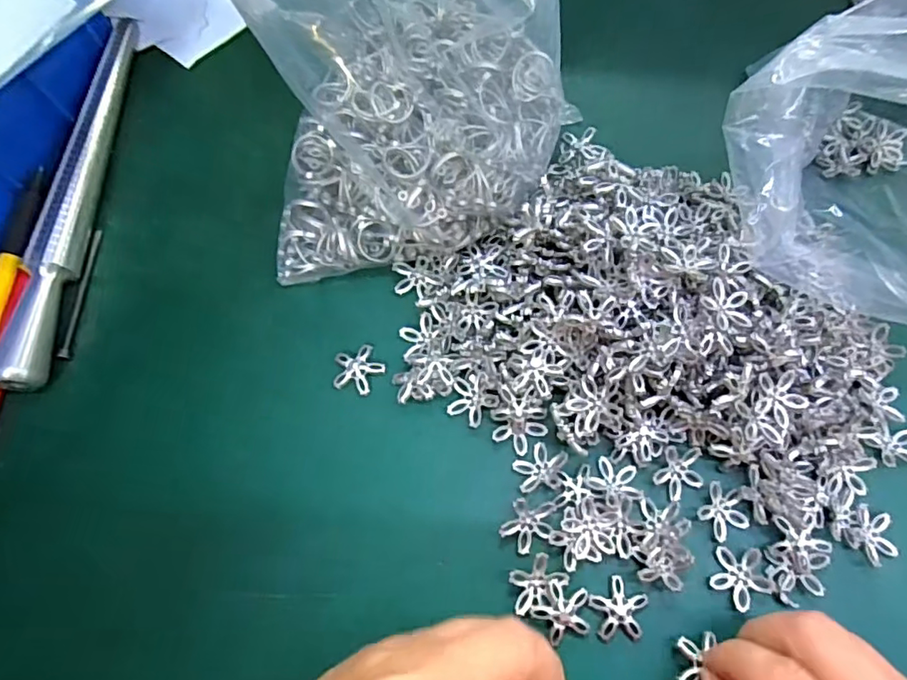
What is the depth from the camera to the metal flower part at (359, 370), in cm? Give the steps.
Opposite edges: (337, 364), (385, 364)
Actual span across the view ≈ 2.4 cm
Span in the image = 385 - 337 = 48 px
Focal length ≈ 560 px
Distance from the camera = focal length * actual span / span in the image = 560 * 2.4 / 48 = 28.0 cm
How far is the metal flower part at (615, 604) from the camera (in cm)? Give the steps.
Opposite edges: (612, 575), (612, 638)
Actual span across the view ≈ 2.7 cm
Span in the image = 638 - 575 = 63 px
Distance from the camera = focal length * actual span / span in the image = 560 * 2.7 / 63 = 24.0 cm
